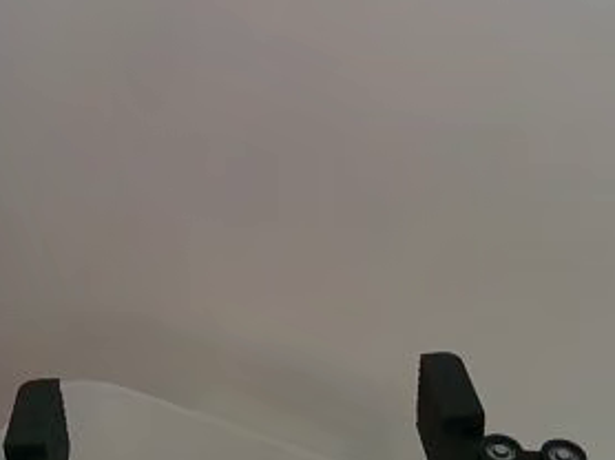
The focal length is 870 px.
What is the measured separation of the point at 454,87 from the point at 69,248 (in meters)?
0.211

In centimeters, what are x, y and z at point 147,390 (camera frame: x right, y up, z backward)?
(-8.7, -8.6, -47.6)

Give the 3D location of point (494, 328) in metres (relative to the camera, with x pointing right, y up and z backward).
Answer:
(0.087, -0.045, -0.431)

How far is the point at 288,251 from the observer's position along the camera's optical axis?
43.0 cm

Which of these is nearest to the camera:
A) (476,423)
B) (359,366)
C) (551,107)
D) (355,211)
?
(476,423)

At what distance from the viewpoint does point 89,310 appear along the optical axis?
0.462m

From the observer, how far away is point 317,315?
1.449ft

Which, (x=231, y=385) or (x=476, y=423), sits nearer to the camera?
(x=476, y=423)

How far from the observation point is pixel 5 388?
0.491 metres

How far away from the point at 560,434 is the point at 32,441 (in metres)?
0.350

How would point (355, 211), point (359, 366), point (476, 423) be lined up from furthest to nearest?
point (359, 366)
point (355, 211)
point (476, 423)

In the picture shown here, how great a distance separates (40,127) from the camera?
16.63 inches

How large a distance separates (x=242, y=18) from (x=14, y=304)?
0.671ft

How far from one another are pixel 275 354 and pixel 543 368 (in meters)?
0.129

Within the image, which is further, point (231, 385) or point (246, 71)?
point (231, 385)

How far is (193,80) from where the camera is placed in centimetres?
40.1

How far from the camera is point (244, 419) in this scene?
0.474m

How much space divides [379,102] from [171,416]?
0.165 meters

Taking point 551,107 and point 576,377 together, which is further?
point 576,377

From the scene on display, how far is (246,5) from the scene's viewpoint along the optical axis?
383mm

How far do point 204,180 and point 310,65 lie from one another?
0.078 meters

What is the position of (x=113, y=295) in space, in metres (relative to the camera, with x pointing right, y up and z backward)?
(-0.101, -0.034, -0.455)

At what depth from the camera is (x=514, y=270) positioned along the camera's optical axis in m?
0.417
